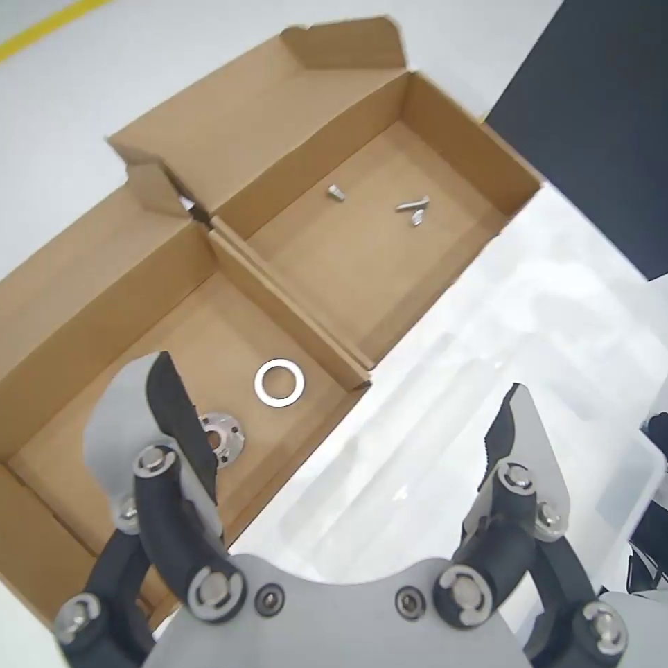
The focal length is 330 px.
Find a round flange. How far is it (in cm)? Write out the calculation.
Position in the image: (222, 436)
Edge pixels: (216, 412), (234, 460)
Size in the image = sqrt((234 - 216)^2 + (460 - 412)^2) = 51 px
Real size ≈ 5.2 cm
Distance from the camera = focal length * real size / size in the image = 330 * 5.2 / 51 = 33.6 cm
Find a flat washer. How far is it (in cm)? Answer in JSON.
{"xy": [280, 381], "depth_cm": 35.4}
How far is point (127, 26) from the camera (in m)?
1.179
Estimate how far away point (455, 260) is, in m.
0.416
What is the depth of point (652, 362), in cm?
44.2
